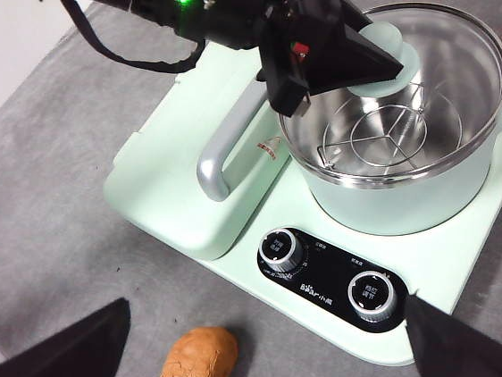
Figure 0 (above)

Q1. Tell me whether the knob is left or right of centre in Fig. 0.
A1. right

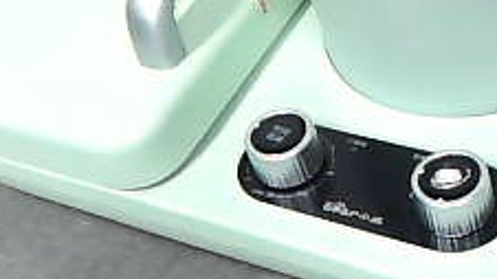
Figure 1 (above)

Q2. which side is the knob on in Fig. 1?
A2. right

